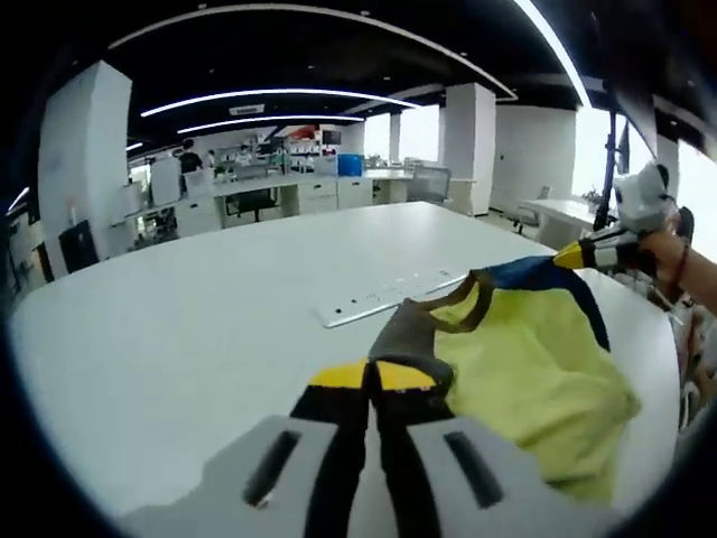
In the real scene, the long thin white strip at <387, 297> and the bench stand white pillars at <471, 146> are separated by 4.30m, point to point.
Seen from the camera, of the bench stand white pillars at <471, 146> and the long thin white strip at <387, 297> the further one is the bench stand white pillars.
Point <489, 136> is farther from the camera than point <303, 253> by 3.08m.
